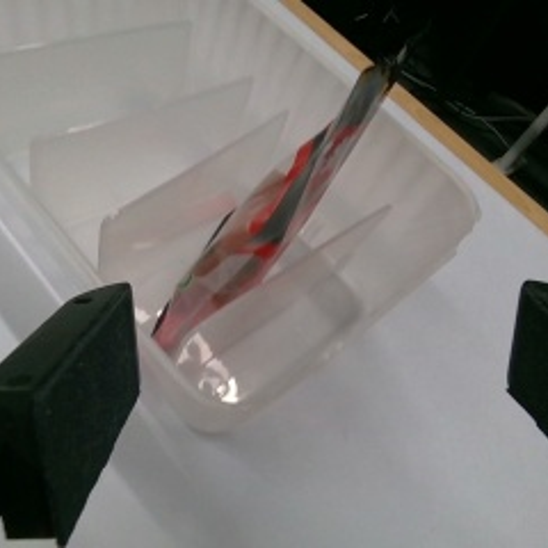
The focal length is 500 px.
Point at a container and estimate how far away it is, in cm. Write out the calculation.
Position in the image: (65, 94)
Edges: (40, 275), (296, 35)
Apparent span = √((296 - 40)² + (275 - 35)²) = 351 px
Real span ≈ 17.3 cm
Depth = focal length × real span / apparent span = 500 × 17.3 / 351 = 24.6 cm
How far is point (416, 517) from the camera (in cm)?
22.7
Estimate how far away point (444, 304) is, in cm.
30.9
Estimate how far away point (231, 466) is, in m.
0.21
